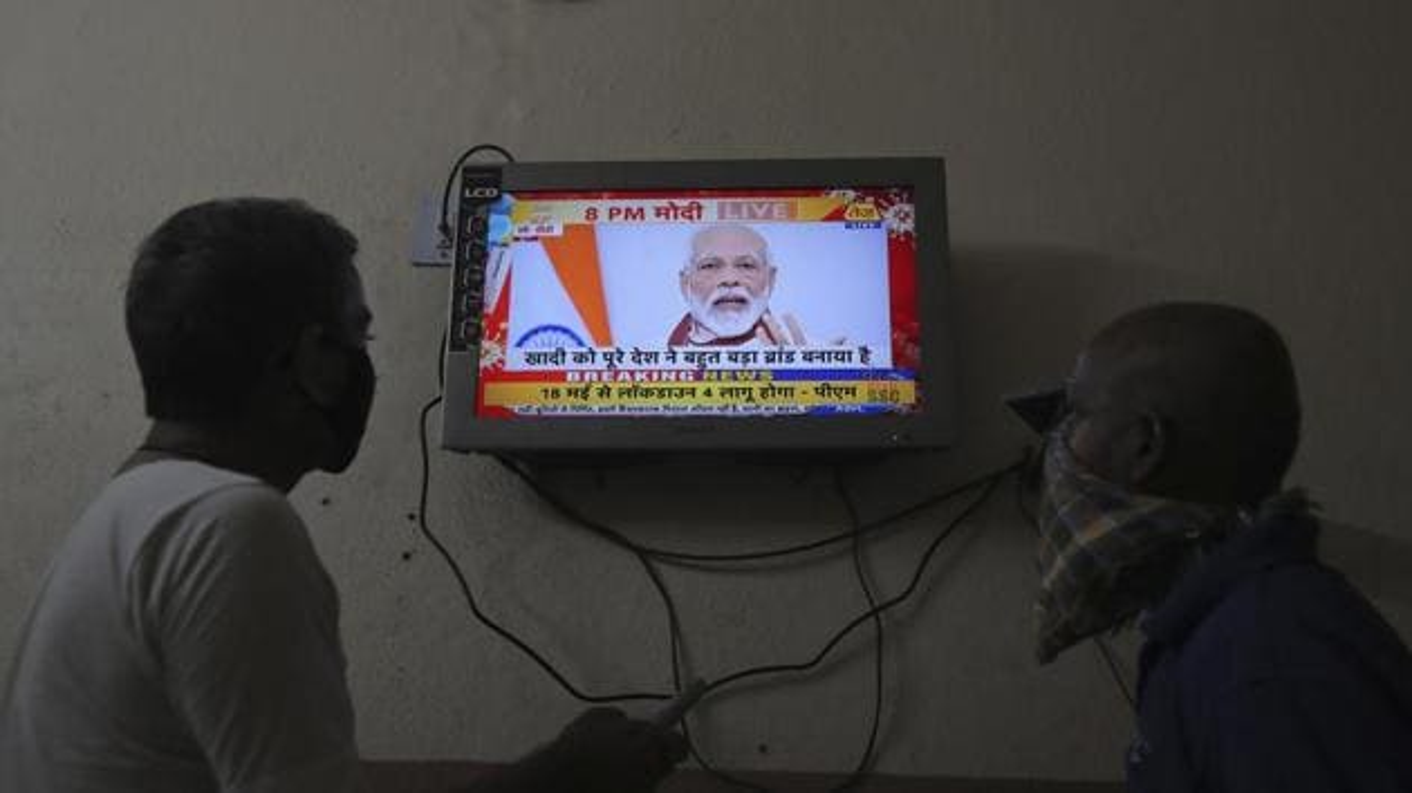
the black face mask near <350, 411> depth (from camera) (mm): 1271
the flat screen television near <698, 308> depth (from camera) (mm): 1664
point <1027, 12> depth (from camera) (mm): 1832
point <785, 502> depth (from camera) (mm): 1712
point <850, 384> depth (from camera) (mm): 1625
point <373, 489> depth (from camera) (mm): 1750
